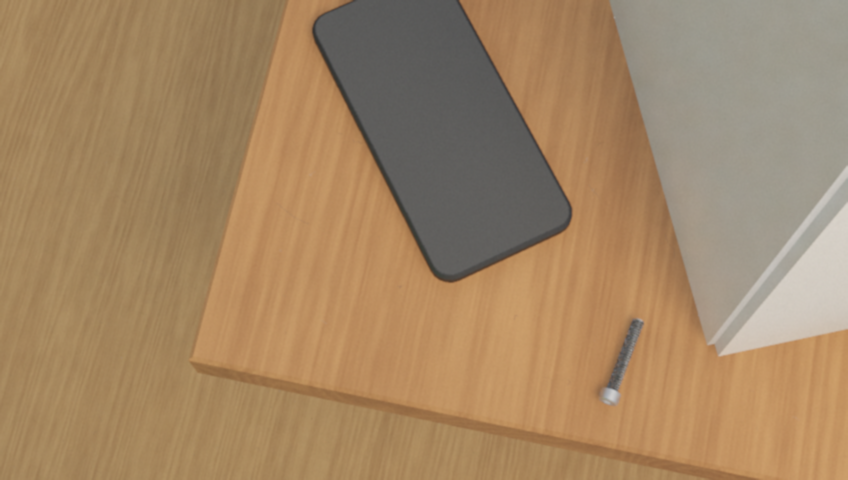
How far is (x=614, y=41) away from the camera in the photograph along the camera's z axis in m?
0.68

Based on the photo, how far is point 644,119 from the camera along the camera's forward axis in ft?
2.19

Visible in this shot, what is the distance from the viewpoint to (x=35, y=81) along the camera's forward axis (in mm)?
1437

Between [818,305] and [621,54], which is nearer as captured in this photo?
[818,305]

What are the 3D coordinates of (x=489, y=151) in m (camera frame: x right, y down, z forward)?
(0.031, -0.042, 0.656)

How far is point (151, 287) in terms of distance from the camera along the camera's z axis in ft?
4.48

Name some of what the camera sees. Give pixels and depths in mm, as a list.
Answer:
- phone (442, 132): 659 mm

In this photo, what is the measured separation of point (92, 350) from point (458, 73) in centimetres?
78.2

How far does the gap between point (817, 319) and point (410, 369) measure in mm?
181

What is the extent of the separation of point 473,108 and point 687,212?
115mm

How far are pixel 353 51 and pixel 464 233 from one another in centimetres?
10.7

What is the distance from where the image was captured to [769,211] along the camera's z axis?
502 millimetres

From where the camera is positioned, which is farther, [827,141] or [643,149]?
[643,149]

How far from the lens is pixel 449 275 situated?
63.7 cm

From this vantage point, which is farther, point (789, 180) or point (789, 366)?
point (789, 366)

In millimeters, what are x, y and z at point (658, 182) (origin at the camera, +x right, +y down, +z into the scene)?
(112, -27, 659)

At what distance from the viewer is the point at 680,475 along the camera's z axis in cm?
130.5

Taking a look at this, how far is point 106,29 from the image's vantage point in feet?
4.77
